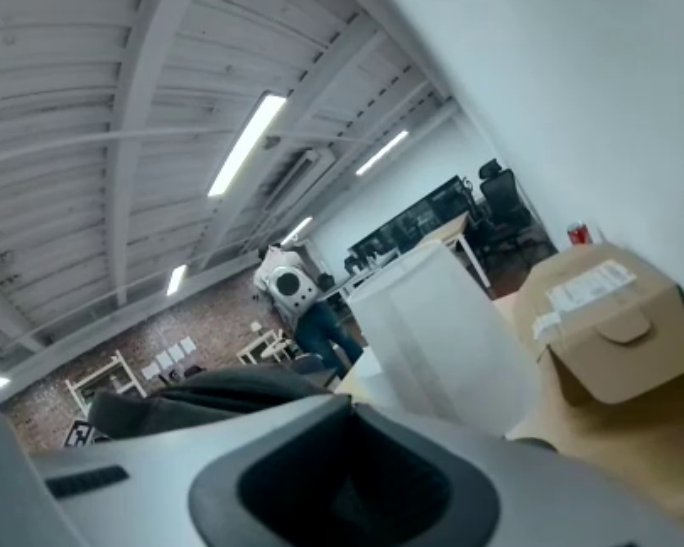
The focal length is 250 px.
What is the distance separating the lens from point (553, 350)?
0.304 metres

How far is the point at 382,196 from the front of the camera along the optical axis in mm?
4784

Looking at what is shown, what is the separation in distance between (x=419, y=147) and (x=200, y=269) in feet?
14.967

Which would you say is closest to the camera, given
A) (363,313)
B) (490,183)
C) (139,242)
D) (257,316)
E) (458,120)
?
(363,313)

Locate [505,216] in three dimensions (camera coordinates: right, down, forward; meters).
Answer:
(1.907, -0.658, 2.623)

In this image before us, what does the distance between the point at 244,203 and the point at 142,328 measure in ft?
9.059

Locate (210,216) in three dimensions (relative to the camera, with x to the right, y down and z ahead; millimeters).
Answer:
(-2193, -932, 3954)

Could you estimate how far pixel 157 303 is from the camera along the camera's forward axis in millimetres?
3935

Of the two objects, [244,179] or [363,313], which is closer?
[363,313]

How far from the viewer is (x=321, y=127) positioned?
3.493 meters

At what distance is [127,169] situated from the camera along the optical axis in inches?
65.37

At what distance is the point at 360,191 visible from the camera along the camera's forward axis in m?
4.902

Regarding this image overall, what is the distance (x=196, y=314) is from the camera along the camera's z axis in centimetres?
424.2

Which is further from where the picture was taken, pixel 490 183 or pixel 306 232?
pixel 306 232

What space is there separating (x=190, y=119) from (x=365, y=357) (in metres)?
2.553

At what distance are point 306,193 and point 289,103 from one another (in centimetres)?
222.7

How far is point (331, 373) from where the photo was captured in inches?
45.84

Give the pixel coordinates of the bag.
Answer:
(203, 399)
